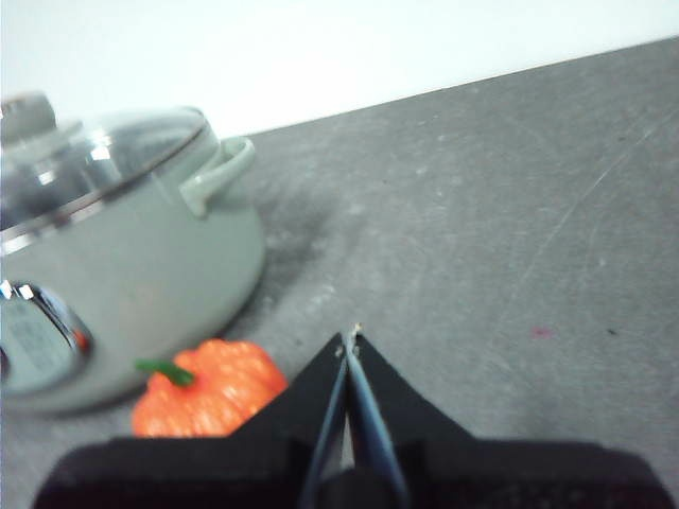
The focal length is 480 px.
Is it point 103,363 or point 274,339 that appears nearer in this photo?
point 103,363

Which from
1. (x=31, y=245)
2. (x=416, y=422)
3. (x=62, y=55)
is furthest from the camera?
(x=62, y=55)

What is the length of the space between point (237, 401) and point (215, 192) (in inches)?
6.10

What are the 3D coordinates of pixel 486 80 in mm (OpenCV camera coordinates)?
(200, -251, 695)

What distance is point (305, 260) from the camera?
0.429 metres

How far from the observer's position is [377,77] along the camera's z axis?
2.436ft

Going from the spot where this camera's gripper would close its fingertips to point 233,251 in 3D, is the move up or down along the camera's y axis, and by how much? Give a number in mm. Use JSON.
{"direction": "up", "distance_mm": 27}

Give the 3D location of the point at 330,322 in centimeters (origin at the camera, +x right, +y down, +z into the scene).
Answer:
(-1.3, 5.1, 34.6)

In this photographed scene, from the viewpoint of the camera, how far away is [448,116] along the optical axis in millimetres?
620

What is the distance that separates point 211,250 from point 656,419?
27.1 cm

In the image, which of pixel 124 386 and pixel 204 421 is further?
pixel 124 386

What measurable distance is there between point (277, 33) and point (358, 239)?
458 millimetres

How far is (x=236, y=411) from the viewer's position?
0.237 metres

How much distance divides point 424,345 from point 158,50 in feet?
2.366

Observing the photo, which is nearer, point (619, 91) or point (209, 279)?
point (209, 279)

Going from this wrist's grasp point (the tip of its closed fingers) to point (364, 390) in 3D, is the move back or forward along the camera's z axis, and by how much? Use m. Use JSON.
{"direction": "back", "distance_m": 0.034}

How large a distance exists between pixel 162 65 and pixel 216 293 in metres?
0.618

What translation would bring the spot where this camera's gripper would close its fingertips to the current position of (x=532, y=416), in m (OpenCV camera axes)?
(0.091, 0.055, 0.104)

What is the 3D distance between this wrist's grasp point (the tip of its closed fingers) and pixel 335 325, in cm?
20.9

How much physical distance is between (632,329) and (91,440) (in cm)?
33.9

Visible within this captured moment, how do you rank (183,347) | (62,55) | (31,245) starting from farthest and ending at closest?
(62,55), (183,347), (31,245)

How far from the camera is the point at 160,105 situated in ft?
2.791

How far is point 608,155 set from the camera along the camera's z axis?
42.0 centimetres

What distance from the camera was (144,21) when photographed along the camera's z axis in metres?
0.763

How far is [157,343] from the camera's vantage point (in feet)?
1.024

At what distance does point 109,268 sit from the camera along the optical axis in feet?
0.935

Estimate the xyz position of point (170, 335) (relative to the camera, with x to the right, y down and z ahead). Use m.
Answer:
(-0.117, 0.055, 0.316)
